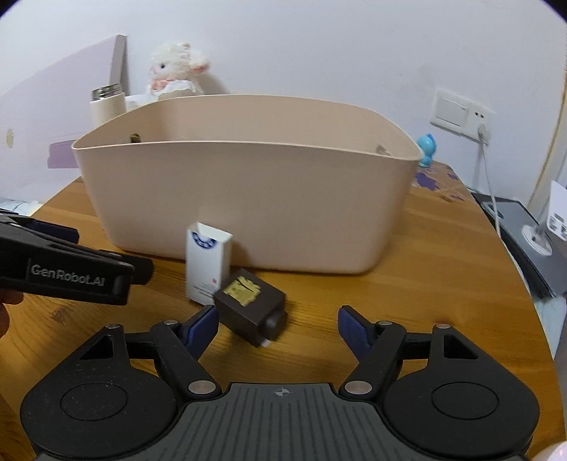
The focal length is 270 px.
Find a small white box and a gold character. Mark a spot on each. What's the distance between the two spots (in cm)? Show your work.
Small white box: pixel (207, 262), depth ≈ 18.1 cm
Gold character: pixel (242, 290), depth ≈ 17.6 cm
Difference in the image plane ≈ 3.2 cm
Depth difference = 18.1 − 17.6 = 0.5 cm
Straight-line distance = √(difference in the image plane² + depth difference²) = √(3.2² + 0.5²) = 3.2 cm
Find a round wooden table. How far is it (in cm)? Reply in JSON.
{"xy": [442, 269], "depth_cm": 25.1}
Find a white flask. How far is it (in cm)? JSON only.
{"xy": [106, 105], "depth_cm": 30.9}
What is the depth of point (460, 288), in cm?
23.1
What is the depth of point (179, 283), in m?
0.22
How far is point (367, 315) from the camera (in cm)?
20.5
